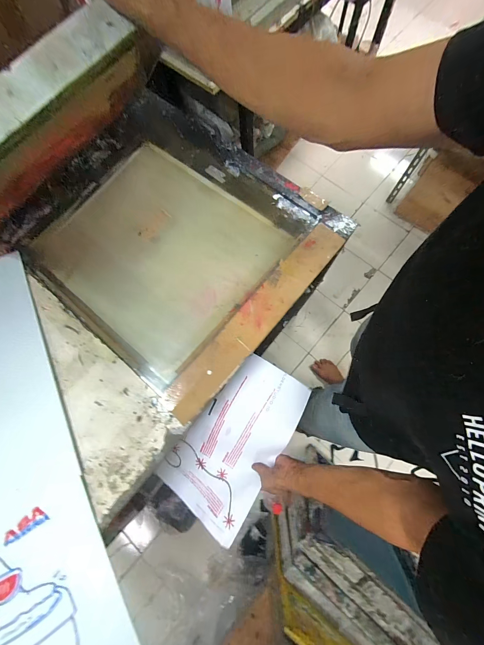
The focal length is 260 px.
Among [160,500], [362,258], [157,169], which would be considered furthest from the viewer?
[362,258]

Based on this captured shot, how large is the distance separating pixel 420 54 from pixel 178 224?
0.50 m

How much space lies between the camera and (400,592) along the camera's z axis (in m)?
0.64

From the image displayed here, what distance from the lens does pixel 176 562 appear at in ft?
3.59

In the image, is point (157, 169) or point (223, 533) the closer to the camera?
point (223, 533)

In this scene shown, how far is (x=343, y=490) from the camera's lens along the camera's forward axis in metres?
0.41

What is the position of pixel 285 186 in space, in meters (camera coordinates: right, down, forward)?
(0.104, -0.326, 0.616)

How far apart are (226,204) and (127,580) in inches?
58.79

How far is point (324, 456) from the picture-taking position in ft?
3.78

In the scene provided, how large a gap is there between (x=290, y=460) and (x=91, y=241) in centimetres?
70.8

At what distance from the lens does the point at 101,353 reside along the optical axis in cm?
55.5

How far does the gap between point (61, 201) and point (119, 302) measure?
11.55 inches

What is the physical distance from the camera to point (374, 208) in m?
1.43

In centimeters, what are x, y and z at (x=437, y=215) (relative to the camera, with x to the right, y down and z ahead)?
(103.6, -56.4, 135.8)

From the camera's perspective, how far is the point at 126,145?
669mm

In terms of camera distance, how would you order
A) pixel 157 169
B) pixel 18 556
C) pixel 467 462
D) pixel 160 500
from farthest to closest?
pixel 160 500, pixel 157 169, pixel 18 556, pixel 467 462

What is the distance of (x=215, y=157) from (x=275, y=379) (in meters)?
0.56

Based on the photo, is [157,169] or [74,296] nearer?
[74,296]

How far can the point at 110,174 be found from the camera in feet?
2.16

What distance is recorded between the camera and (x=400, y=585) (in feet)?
2.13

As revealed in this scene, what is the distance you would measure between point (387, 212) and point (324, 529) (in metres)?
1.50

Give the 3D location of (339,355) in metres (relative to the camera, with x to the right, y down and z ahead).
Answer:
(0.489, 0.164, 1.286)
